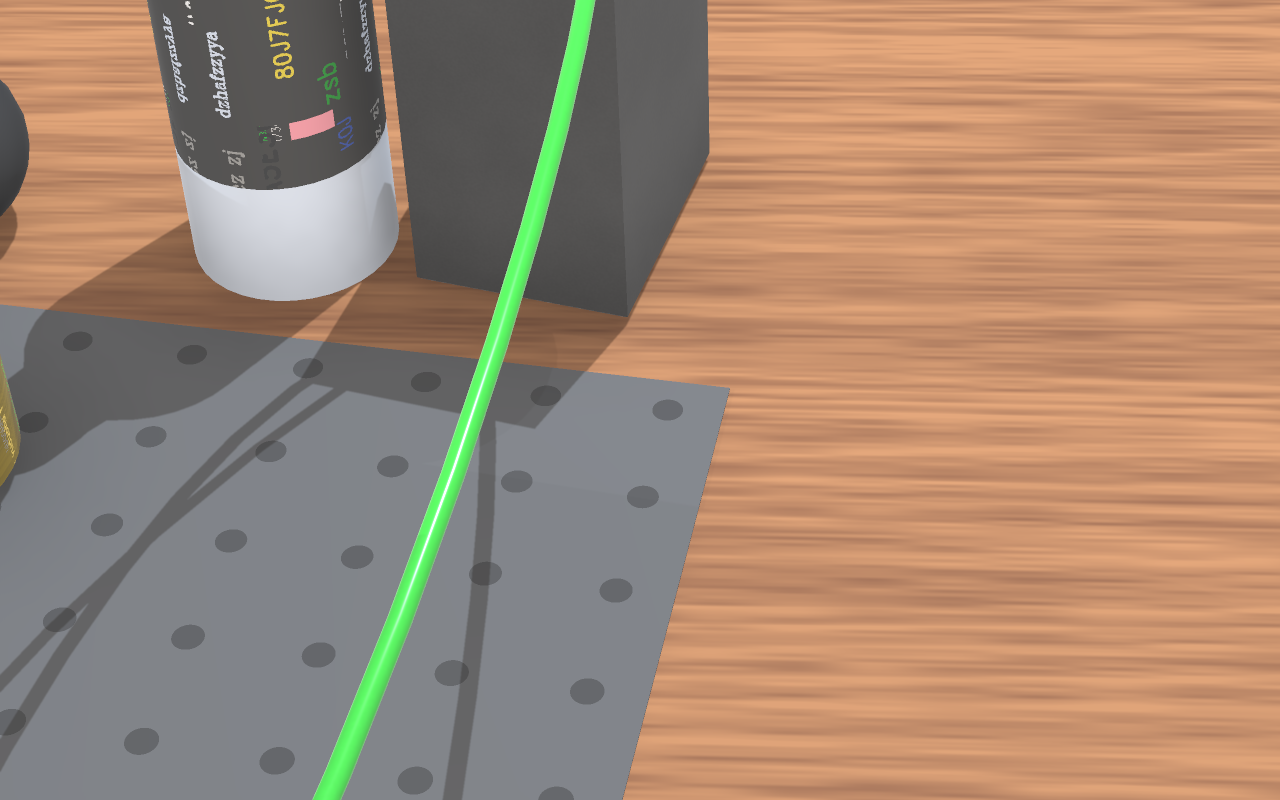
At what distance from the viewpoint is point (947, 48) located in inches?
31.67

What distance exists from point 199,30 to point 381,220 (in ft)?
0.286

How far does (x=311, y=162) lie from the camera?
2.269 feet

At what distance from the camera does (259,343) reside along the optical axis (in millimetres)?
708

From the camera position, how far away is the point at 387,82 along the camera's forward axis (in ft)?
2.623

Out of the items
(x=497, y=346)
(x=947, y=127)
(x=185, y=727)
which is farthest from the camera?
(x=947, y=127)

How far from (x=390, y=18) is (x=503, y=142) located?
45 millimetres

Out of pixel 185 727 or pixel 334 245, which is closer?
pixel 185 727

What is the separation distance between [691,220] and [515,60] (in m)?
0.102

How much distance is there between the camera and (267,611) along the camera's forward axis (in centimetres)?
63.2

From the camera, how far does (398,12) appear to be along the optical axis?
2.172 ft

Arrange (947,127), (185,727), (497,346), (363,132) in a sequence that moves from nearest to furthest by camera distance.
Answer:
(497,346), (185,727), (363,132), (947,127)

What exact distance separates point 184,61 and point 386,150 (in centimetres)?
7.0

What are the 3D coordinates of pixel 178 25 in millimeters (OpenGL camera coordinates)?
(-121, 98, -665)

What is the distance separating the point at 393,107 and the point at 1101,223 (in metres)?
0.221

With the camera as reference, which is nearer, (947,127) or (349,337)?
(349,337)

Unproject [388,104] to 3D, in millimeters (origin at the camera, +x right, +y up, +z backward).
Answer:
(-79, 92, -791)

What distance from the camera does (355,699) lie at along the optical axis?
382mm

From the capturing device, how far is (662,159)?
712 millimetres

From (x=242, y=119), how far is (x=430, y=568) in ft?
1.012

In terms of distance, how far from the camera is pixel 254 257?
28.04 inches

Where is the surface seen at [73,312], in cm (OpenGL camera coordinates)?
(-16.1, 2.5, -72.1)
